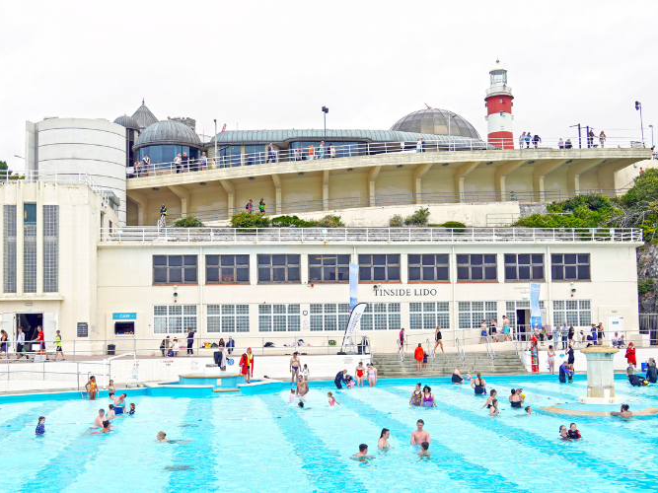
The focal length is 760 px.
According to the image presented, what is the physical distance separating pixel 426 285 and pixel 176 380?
576 inches

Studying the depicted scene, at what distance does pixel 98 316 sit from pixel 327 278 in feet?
37.8

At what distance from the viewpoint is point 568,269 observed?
1616 inches

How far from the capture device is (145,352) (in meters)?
35.8

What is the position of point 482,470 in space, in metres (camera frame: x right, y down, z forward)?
(3.39, 4.95, 16.77)

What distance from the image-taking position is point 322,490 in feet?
50.7

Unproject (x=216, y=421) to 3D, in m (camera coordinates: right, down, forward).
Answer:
(-3.40, 5.28, 22.83)

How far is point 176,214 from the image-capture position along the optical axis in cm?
5637

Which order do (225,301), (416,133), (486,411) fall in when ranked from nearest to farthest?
1. (486,411)
2. (225,301)
3. (416,133)

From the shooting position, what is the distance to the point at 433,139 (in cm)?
6470

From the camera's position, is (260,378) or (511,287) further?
(511,287)

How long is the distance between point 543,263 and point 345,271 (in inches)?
421

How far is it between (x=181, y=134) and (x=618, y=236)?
31.7m

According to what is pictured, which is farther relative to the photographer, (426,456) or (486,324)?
(486,324)

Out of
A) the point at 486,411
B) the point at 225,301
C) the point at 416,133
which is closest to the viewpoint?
the point at 486,411

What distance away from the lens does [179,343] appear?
36208 mm

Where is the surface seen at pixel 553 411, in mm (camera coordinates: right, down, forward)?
(6947, 5105, 23529)

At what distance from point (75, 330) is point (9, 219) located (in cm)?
594

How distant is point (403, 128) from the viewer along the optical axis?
240ft

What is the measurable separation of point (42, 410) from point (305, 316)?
52.3 feet

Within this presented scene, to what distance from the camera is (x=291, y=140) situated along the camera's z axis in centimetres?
5934

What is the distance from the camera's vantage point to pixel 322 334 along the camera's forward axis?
38.2m

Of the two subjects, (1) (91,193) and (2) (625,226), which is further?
(2) (625,226)
